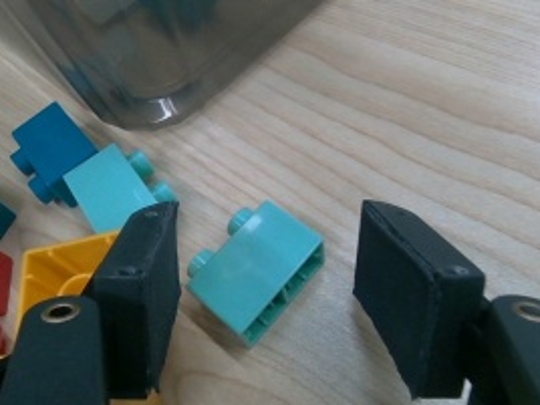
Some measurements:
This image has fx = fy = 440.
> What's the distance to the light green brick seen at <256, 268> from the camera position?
About 10.6 cm
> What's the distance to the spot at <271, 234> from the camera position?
About 10.9 cm
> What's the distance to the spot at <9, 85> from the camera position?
About 17.8 cm
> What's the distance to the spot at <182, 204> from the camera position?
About 13.7 cm
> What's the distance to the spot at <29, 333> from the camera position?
About 5.9 cm
